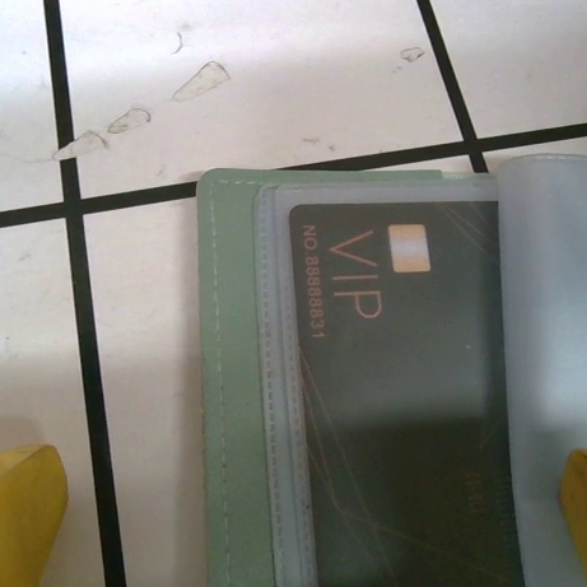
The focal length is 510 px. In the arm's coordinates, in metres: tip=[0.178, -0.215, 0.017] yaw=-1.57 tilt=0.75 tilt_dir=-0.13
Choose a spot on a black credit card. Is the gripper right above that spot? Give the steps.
Black credit card: pixel (410, 388)
Where the gripper would land: (310, 471)
Gap right in the image ≈ 0.021 m
Gap up in the image ≈ 0.016 m
Image right, in the arm's axes = (cos(yaw), sin(yaw)) = (cos(-1.57), sin(-1.57)) = (0.001, -1.000)
Image up, in the arm's axes = (-sin(yaw), cos(yaw)) = (1.000, 0.001)
Move = gap right × image right + gap up × image up = 0.021 × (0.001, -1.000) + 0.016 × (1.000, 0.001) = (0.016, -0.021) m
Target = tip + move = (0.178, -0.215) + (0.016, -0.021) = (0.194, -0.236) m
Distance to move = √(0.016² + (-0.021)²) = 0.026 m
Lined up (within 0.02 m)? 0.026 ≥ 0.02, so no
